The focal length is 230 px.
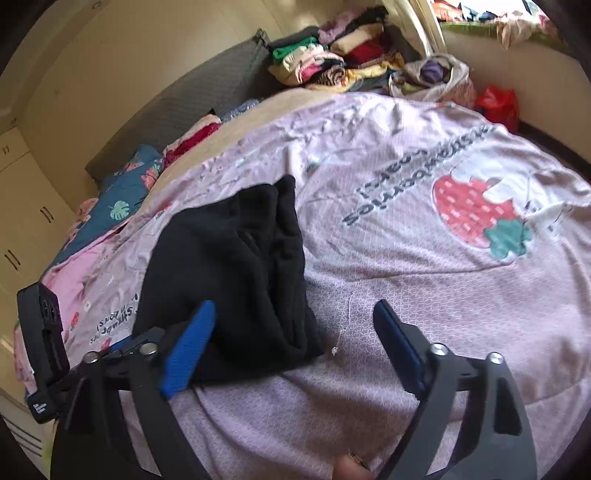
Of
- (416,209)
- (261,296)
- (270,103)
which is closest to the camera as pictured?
(261,296)

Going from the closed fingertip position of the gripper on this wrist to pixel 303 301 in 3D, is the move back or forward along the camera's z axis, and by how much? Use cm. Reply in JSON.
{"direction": "forward", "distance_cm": 2.5}

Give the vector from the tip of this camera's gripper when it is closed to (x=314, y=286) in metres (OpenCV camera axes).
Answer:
(0.016, -0.001, 0.051)

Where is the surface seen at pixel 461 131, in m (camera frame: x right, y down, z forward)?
(0.254, -0.168, 0.242)

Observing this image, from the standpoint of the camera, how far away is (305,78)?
1.209 m

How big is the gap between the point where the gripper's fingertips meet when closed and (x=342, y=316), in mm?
41

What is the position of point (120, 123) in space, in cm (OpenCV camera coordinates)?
(-174.3, -118.9, 153.5)

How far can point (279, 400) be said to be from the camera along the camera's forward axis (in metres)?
0.130

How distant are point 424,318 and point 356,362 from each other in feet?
0.175

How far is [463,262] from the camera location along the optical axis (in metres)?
0.137

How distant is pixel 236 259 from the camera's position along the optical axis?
167 millimetres

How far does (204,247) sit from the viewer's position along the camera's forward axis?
0.214m

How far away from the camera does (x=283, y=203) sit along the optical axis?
22.7 cm

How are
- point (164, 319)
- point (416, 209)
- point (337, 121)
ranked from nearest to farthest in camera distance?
point (164, 319) < point (416, 209) < point (337, 121)

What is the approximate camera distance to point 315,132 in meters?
0.452

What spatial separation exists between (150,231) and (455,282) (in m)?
0.628

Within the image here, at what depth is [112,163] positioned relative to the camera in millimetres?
1585

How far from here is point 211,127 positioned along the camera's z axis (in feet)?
4.702

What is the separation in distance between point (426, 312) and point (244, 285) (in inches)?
4.85

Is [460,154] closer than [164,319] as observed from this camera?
No

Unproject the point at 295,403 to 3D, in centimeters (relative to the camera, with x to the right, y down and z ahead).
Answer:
(0.1, 10.9, 12.5)

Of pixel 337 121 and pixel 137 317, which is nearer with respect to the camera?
pixel 137 317

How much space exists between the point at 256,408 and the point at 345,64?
1695 mm

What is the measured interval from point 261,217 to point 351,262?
0.096 m

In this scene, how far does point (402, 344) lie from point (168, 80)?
2424 millimetres

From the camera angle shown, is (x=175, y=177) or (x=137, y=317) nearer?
(x=137, y=317)

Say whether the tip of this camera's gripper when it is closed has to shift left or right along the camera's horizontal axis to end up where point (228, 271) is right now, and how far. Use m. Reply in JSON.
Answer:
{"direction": "left", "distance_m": 0.051}
